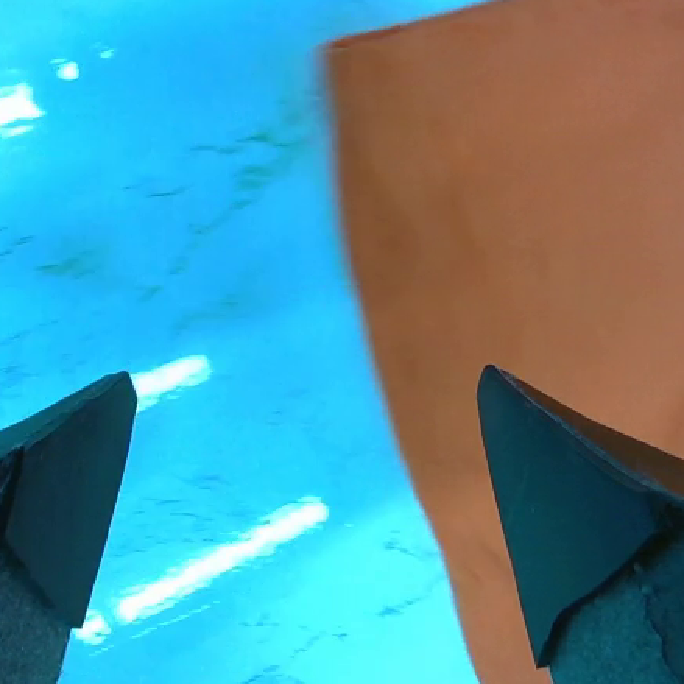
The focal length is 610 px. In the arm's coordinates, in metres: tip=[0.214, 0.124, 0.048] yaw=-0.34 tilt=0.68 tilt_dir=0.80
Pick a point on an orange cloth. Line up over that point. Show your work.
Orange cloth: at (569, 155)
Where the gripper would land: (262, 341)
Error right in the image ≈ 0.103 m
Error up in the image ≈ 0.053 m
Image right, in the arm's axes = (cos(yaw), sin(yaw)) = (cos(-0.34), sin(-0.34)) = (0.943, -0.333)
Image up, in the arm's axes = (-sin(yaw), cos(yaw)) = (0.333, 0.943)
Move = error right × image right + error up × image up = 0.103 × (0.943, -0.333) + 0.053 × (0.333, 0.943) = (0.115, 0.016) m
Target = tip + move = (0.214, 0.124) + (0.115, 0.016) = (0.329, 0.140) m
Length of the move = √(0.115² + 0.016²) = 0.116 m
Lined up before the move (within 0.02 m)? 0.116 ≥ 0.02, so no
